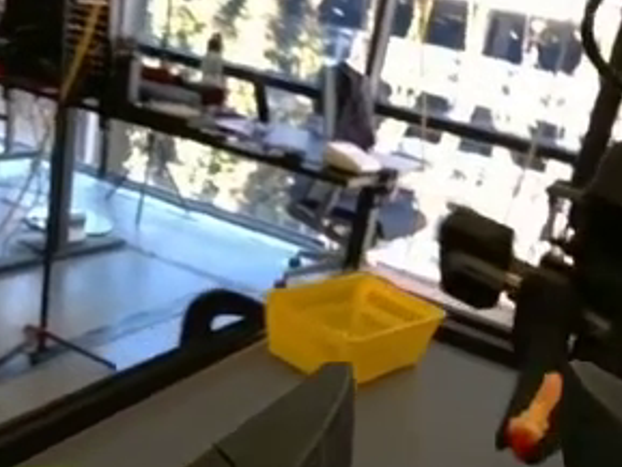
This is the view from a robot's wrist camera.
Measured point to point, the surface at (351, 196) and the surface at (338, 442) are 8 feet apart.
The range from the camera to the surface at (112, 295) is 9 feet.
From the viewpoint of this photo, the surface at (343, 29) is 11 feet away.
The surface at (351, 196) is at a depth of 8 feet.
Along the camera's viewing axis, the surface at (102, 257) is 10 feet out.
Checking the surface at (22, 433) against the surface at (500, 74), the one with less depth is the surface at (22, 433).
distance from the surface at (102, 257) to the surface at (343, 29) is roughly 5 feet
